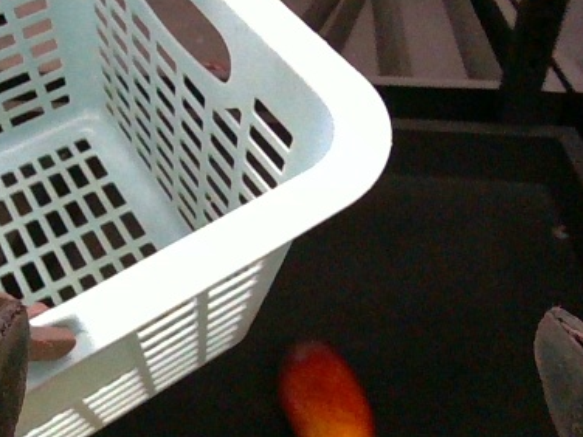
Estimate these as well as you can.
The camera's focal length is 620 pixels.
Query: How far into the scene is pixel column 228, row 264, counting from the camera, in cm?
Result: Roughly 16.8 cm
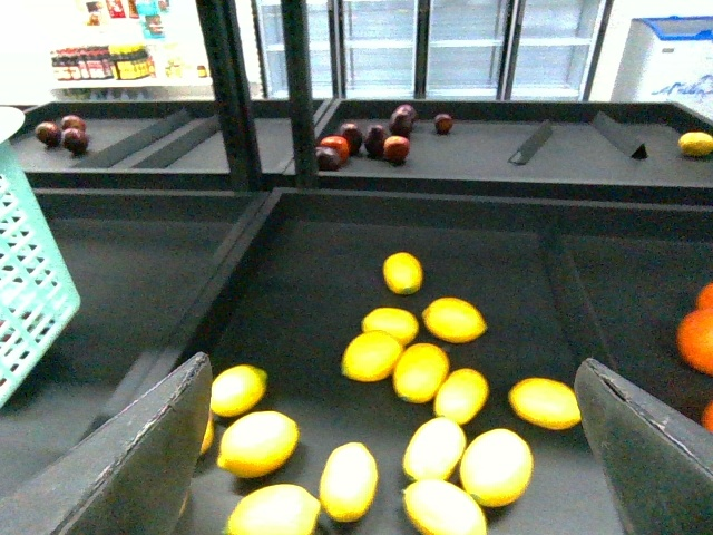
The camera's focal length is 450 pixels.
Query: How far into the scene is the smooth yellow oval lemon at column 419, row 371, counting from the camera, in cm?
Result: Roughly 55.6 cm
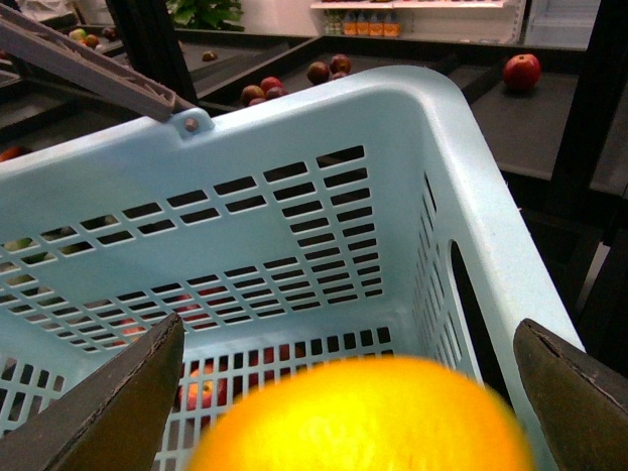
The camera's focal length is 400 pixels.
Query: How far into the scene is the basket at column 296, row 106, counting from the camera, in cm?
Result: Roughly 20.2 cm
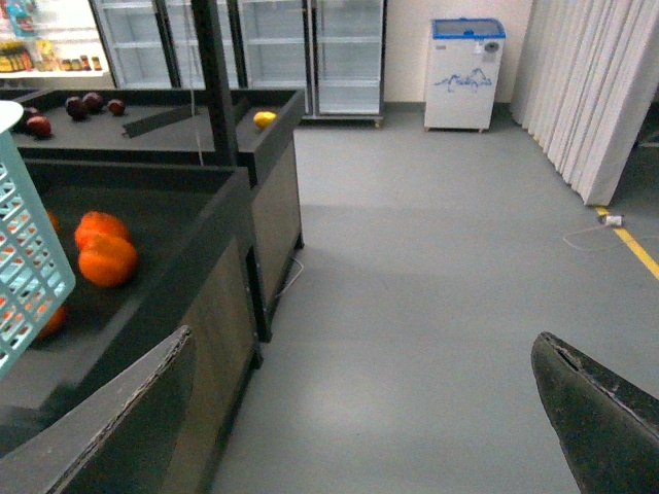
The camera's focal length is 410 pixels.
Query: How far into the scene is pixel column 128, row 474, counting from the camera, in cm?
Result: Roughly 7.3 cm
